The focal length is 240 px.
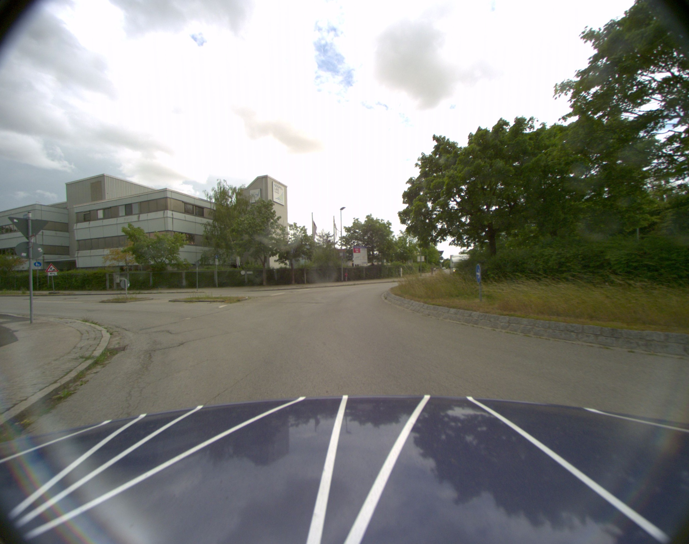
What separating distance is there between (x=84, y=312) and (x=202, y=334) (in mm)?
10026

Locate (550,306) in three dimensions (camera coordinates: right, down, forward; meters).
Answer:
(4.36, 0.68, 5.15)

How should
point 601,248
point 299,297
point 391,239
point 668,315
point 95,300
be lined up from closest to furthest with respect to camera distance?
point 668,315, point 601,248, point 299,297, point 95,300, point 391,239

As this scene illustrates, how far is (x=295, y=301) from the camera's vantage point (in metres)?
13.2

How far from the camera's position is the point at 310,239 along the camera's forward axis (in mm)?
23368

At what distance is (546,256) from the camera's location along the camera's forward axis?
8.25 metres

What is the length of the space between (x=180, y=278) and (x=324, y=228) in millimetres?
39053

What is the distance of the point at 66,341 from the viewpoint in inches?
240

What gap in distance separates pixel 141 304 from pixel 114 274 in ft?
54.9

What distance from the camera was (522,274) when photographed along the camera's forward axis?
8727 mm

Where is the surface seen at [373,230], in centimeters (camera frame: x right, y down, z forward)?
(356, -574, 3165)

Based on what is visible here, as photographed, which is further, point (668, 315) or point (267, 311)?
point (267, 311)

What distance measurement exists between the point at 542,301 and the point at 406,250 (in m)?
40.0

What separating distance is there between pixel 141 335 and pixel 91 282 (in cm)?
2838

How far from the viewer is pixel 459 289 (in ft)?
29.7

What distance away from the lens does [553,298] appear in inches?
236

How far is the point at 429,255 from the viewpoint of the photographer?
232 ft

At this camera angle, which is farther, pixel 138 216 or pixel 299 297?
pixel 138 216

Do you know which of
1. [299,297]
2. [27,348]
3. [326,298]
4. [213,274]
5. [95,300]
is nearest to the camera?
[27,348]

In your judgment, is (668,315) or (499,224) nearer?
(668,315)

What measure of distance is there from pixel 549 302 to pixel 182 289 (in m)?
27.3

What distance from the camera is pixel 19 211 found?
44540 millimetres

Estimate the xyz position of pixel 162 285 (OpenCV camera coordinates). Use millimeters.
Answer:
(-18092, 1097, 23838)
